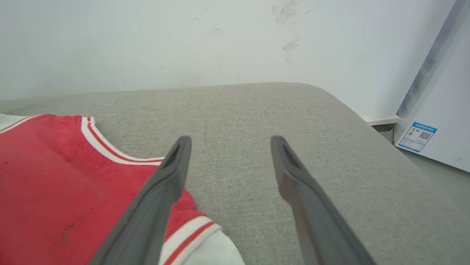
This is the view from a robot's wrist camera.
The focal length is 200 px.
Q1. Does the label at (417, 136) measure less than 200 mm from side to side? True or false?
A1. true

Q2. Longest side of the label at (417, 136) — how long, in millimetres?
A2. 108 mm

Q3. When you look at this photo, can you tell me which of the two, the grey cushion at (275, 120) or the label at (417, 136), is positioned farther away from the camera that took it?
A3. the label

